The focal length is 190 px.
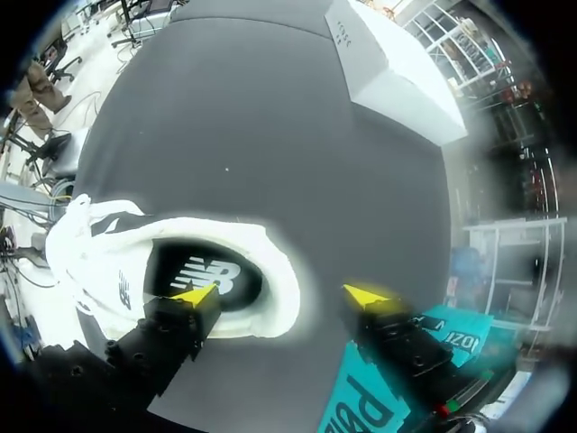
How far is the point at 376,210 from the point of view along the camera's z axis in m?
0.247

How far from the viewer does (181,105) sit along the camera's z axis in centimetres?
18.7

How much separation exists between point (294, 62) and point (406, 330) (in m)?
0.355

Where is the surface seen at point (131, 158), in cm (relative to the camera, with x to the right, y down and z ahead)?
(-18.3, -7.3, 16.7)

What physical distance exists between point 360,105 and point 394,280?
0.290 m

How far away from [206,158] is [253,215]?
0.276ft

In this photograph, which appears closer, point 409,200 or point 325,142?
point 325,142

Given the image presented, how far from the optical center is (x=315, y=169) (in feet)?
0.741

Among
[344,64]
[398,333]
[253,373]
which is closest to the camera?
[398,333]

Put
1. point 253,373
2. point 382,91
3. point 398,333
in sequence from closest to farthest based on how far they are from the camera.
1. point 398,333
2. point 253,373
3. point 382,91

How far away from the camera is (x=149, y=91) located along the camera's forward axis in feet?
0.568

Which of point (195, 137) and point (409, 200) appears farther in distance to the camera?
point (409, 200)

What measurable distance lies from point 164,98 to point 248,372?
1.231 feet

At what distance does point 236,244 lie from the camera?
0.114m

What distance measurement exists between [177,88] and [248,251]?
24.4 centimetres

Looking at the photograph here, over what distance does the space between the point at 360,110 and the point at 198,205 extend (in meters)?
0.280

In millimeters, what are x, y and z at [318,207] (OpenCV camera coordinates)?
(42, -13, 223)

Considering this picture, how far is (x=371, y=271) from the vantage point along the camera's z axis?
23.9cm

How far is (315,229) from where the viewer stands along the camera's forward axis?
22.0 centimetres

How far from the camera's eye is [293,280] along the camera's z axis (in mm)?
94

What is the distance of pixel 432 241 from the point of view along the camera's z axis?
0.287 m

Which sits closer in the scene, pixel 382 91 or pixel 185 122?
pixel 185 122

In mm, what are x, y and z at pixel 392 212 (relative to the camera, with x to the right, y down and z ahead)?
(167, -10, 257)
